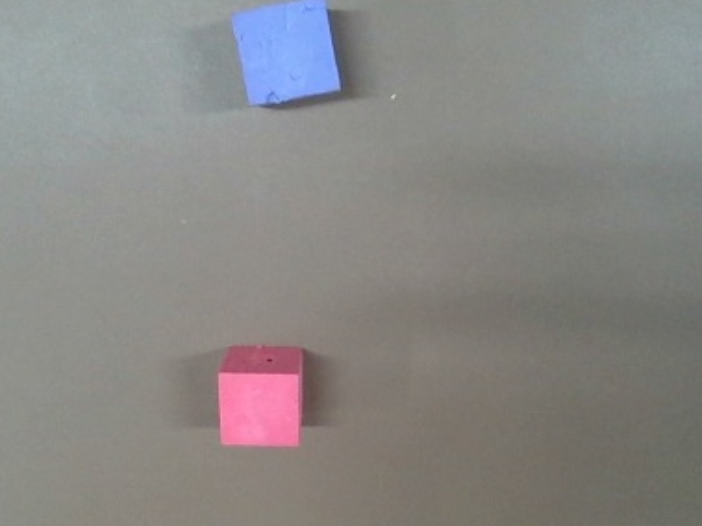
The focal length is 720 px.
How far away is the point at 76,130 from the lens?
1.766 feet

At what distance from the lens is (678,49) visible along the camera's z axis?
0.54m

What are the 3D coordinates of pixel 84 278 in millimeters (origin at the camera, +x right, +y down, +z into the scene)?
(-211, 13, 562)

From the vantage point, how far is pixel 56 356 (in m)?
0.57

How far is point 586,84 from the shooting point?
544mm

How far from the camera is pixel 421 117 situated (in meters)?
0.55

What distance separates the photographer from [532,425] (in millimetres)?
599

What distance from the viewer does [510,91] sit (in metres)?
0.54

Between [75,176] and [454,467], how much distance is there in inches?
15.29

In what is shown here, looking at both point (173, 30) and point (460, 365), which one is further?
point (460, 365)

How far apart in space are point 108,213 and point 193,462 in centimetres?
21.9

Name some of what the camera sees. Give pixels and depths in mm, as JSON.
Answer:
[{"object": "pinkish-red cube", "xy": [262, 397], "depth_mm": 525}, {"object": "purple cube", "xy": [288, 52], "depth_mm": 478}]

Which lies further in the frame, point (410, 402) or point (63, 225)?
point (410, 402)

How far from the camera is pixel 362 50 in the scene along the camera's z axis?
0.53m

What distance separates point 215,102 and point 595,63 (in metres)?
0.28

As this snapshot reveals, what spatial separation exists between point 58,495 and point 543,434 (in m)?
0.42

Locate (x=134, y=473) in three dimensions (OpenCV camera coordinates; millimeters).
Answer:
(-187, 181, 598)
